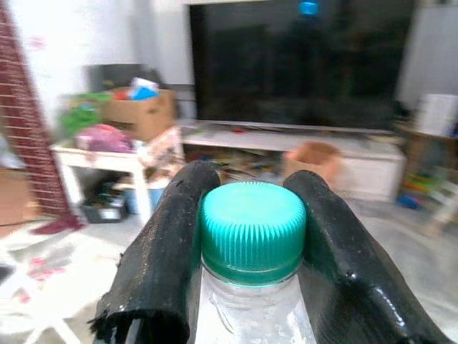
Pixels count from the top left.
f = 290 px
Input: Exceeds 0.01 m in width: the ribbed teal screw cap? Yes or no?
Output: Yes
Input: What is the depth value of the ribbed teal screw cap?
Output: Around 0.069 m
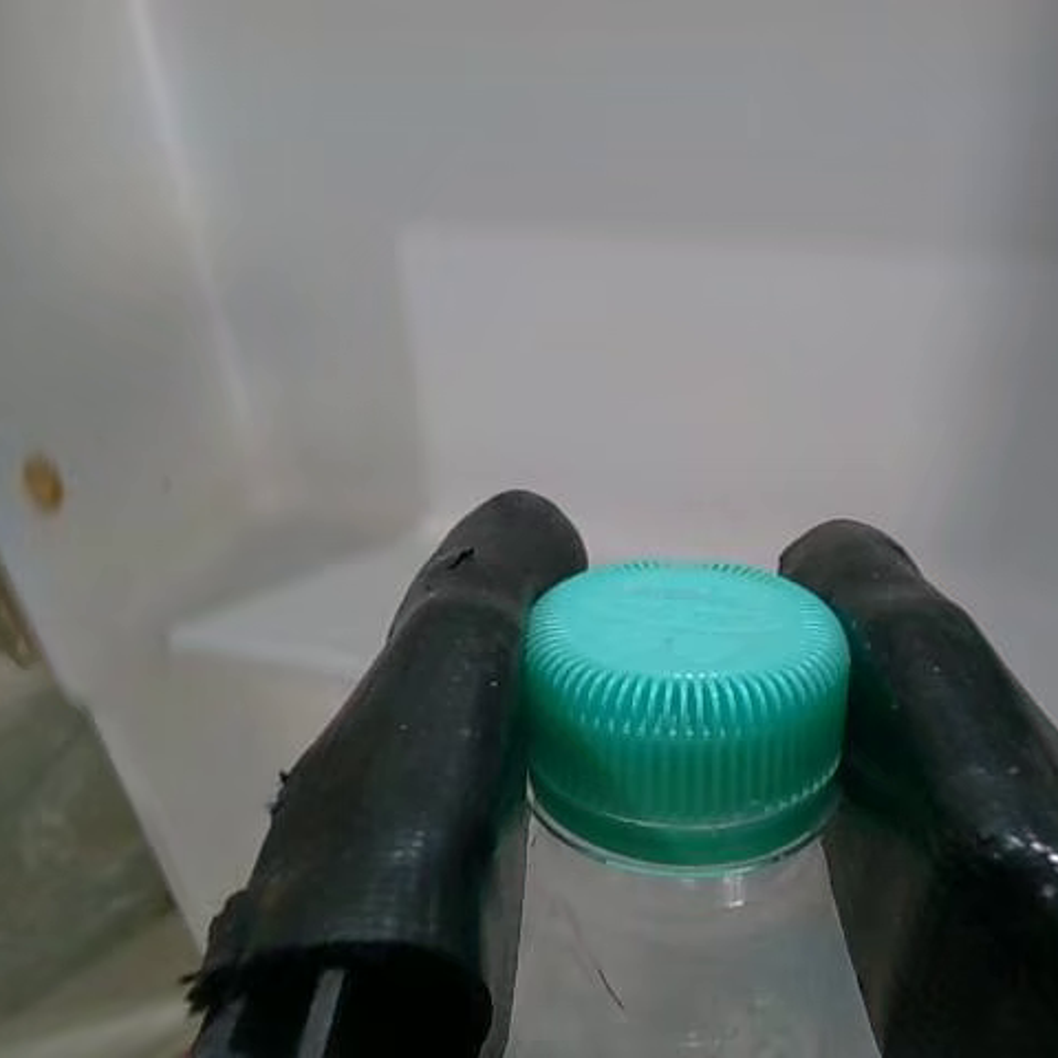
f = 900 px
Input: Exceeds 0.06 m in width: the green cap? Yes or no?
Output: No
Input: What is the depth value of the green cap?
Output: Around 0.069 m
